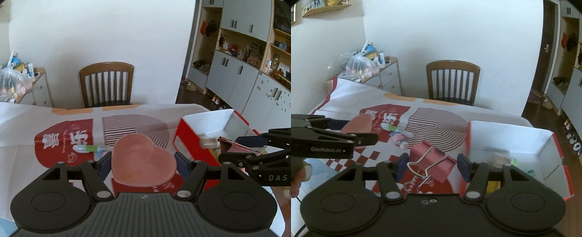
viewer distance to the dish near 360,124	19.9 cm
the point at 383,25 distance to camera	94.7 cm
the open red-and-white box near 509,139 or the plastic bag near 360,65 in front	the open red-and-white box
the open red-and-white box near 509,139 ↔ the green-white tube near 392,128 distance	38.0 cm
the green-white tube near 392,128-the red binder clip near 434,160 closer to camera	the red binder clip
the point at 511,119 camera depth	49.5 cm
